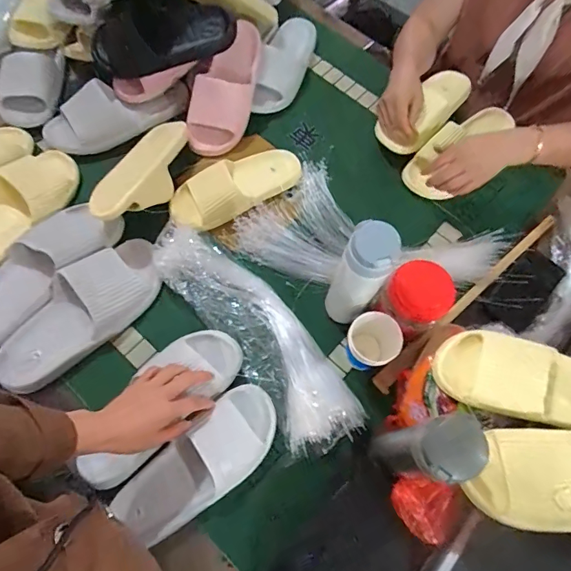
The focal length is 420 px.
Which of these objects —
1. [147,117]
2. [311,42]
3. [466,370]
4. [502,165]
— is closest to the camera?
[466,370]

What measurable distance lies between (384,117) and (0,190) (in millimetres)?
698

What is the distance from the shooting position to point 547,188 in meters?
0.795

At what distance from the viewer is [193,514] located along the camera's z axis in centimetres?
55.9

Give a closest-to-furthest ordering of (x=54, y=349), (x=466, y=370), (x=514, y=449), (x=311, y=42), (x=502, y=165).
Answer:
(x=514, y=449) → (x=466, y=370) → (x=54, y=349) → (x=502, y=165) → (x=311, y=42)

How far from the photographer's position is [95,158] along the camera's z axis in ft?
2.589

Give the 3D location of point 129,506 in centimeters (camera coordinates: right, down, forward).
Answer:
(-20.5, 29.0, 55.9)

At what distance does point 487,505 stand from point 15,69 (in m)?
1.091

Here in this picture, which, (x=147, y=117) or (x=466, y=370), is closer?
(x=466, y=370)

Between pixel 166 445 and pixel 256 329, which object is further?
pixel 256 329

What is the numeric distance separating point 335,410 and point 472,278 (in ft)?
1.142

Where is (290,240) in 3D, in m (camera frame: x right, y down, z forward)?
(0.010, -0.078, 0.739)

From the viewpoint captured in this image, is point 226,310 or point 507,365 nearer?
point 507,365

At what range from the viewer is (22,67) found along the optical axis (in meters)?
0.834

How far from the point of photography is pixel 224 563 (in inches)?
22.17

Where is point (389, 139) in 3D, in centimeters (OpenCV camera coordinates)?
(20.3, -28.3, 82.6)

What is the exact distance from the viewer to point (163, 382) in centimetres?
53.8

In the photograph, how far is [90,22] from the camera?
30.93 inches

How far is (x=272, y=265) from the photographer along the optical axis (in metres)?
0.731

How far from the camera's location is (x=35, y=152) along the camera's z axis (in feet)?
2.463

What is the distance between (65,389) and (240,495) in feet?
0.990

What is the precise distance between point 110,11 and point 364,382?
78.0 cm

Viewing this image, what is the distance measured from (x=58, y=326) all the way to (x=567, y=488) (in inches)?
27.16
